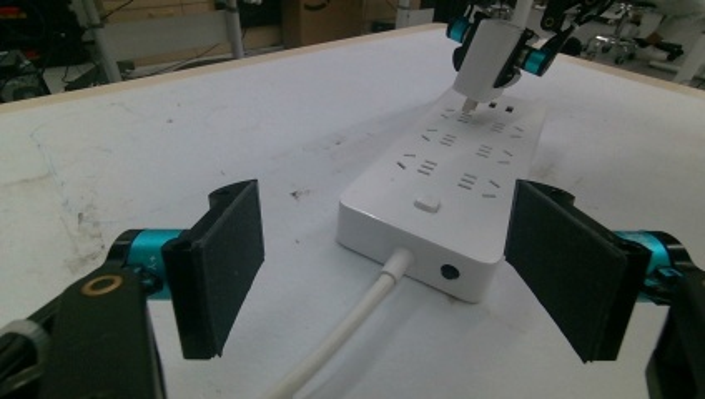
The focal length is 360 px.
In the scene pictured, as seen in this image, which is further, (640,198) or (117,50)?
(117,50)

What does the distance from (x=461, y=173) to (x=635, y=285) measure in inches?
6.06

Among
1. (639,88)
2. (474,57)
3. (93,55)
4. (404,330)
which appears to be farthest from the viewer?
(93,55)

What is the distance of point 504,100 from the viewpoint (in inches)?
12.31

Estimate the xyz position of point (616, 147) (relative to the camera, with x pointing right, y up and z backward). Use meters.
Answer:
(0.235, 0.047, -0.320)

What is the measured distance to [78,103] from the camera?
1.084 ft

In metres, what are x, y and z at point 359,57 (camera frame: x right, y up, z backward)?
(0.009, 0.189, -0.479)

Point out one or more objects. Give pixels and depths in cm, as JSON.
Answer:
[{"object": "charger", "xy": [489, 57], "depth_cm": 23.8}, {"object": "power strip", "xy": [441, 190], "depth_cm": 20.4}]

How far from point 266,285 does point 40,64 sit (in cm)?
262.0

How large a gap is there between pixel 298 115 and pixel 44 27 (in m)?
2.452

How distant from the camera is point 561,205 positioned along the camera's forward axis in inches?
3.43

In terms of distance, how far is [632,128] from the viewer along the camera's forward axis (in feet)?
1.158

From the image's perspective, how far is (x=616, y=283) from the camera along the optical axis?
0.225 ft

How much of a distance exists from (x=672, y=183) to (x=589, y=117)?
0.381ft

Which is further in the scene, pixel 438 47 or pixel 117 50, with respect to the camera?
pixel 117 50

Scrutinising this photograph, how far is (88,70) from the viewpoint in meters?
1.892

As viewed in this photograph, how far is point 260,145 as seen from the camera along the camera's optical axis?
0.945 ft

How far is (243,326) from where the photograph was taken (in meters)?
0.164
